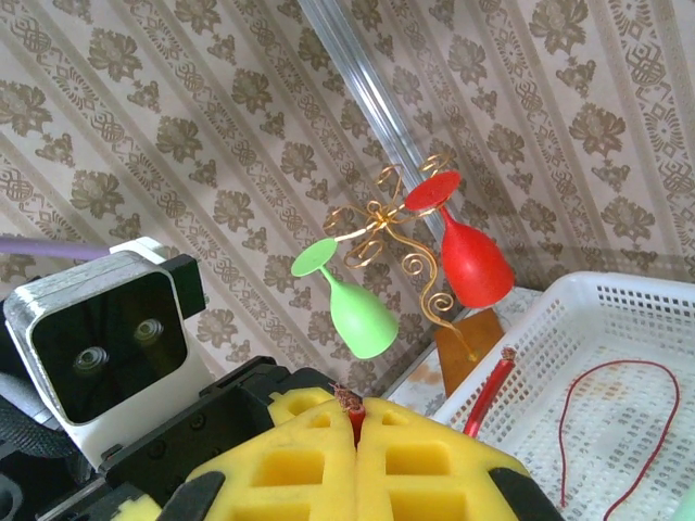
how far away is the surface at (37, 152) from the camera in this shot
Looks like 56.1 centimeters.

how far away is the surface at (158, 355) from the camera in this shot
Looks like 14.3 centimeters.

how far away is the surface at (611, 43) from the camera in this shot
Looks like 43.3 centimeters.

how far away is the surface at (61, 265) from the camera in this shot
Looks like 58.8 centimeters.

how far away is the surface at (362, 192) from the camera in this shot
Looks like 79.6 centimeters.

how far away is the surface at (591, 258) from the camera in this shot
Looks like 65.3 centimeters.

